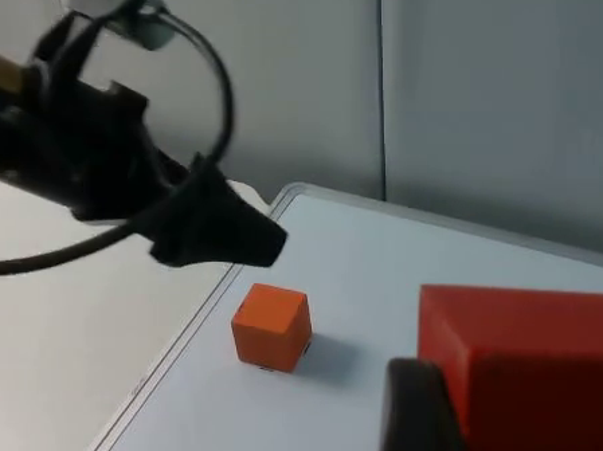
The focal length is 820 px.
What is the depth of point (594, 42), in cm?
67.5
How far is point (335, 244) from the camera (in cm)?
82.1
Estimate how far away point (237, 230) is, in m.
0.413
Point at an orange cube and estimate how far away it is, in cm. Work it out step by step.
Position in the image: (273, 330)
Edges: (263, 367), (280, 288)
Span in the image = sqrt((280 - 263)^2 + (367 - 288)^2) = 81 px
Actual span ≈ 6.9 cm
Distance from the camera = focal length * actual span / span in the image = 820 * 6.9 / 81 = 69.9 cm
